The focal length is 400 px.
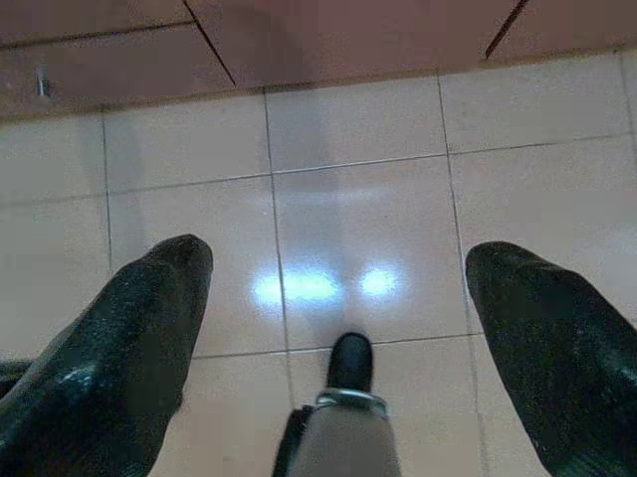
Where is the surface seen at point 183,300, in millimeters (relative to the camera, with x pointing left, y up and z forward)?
(26, -13, 79)

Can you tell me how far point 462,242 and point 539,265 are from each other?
23.72 inches

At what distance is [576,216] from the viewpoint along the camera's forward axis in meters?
0.638

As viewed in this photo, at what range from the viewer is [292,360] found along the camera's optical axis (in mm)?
662

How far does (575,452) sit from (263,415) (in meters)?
0.661

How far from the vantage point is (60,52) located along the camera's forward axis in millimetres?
503

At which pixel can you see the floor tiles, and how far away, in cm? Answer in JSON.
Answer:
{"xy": [348, 198], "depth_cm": 66.6}

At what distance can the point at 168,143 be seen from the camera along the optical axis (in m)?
0.691

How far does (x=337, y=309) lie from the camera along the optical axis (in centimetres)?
65.7

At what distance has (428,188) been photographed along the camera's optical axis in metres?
0.660

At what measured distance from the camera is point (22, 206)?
692mm

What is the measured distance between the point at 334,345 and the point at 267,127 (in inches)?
14.96

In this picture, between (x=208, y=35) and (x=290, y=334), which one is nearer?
(x=208, y=35)

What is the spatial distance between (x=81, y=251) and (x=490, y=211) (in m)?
0.684

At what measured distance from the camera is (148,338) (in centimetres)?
6.4

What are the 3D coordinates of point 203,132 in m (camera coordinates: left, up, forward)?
(0.197, 0.173, 0.690)

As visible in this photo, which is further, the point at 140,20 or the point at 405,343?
the point at 405,343

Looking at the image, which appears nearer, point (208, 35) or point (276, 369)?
point (208, 35)
